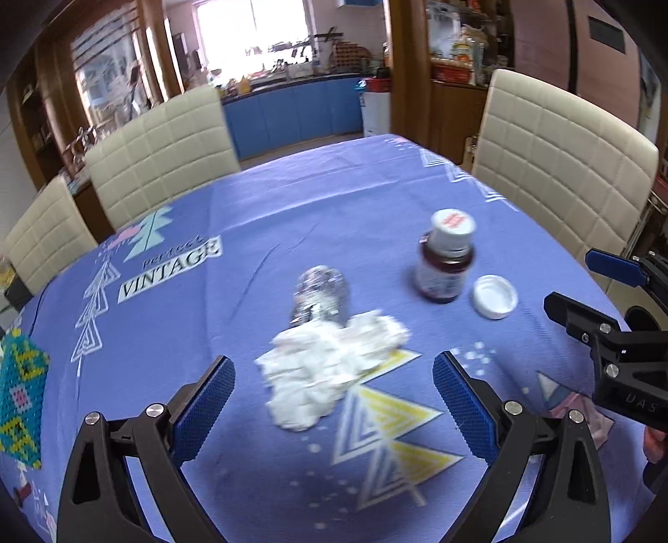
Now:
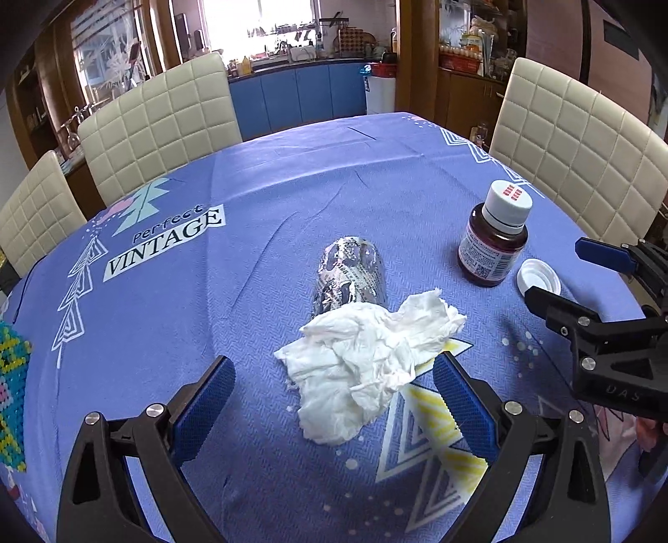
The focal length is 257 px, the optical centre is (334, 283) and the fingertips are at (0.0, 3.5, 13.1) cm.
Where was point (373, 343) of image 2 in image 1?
[323, 352]
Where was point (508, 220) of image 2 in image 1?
[450, 246]
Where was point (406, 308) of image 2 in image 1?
[352, 325]
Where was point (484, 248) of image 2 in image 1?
[433, 270]
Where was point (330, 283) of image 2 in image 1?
[299, 305]
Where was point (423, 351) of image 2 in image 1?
[368, 359]
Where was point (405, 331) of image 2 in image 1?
[352, 343]
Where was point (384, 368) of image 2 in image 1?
[335, 371]
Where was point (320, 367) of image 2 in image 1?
[288, 370]
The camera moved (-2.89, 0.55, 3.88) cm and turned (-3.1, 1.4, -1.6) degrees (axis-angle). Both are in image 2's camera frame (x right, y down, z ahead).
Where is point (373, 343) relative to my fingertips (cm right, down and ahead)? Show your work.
Same point in image 1: (323, 352)
Lens distortion: small
Without the rotation = (323, 352) rotated by (3.1, -1.4, 1.6) degrees = (315, 337)
Shift in x = 315 - 373 = -58 px
Pixels from centre = 315 - 334 = -19 px
Depth = (focal length * move right - pixels from centre * move ahead) / shift = (257 * (-2.89) - (-19) * 3.88) / (-58) = (-742.73 - (-73.72)) / (-58) = -669.01 / (-58) = 11.5 cm
Right of the camera = (x - centre x) * depth / focal length = (373 - 334) * 11.5 / 257 = 1.7 cm
Down from the camera = (y - centre y) * depth / focal length = (343 - 283) * 11.5 / 257 = 2.7 cm
From the fingertips = (right, down, depth) - fingertips = (1.7, 2.7, 11.5) - (0.0, 3.5, 13.1) = (1.7, -0.8, -1.6) cm
Between the fingers? maybe
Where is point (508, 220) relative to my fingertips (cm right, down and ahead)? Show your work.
Same point in image 1: (450, 246)
Lens distortion: too large to triangulate
Depth by eye: about 12.7 cm
Right of the camera: about 10.6 cm
Down from the camera: about -3.8 cm
From the fingertips = (right, down, depth) - fingertips = (10.6, -3.8, 12.7) - (0.0, 3.5, 13.1) = (10.6, -7.3, -0.4) cm
Between the fingers? no
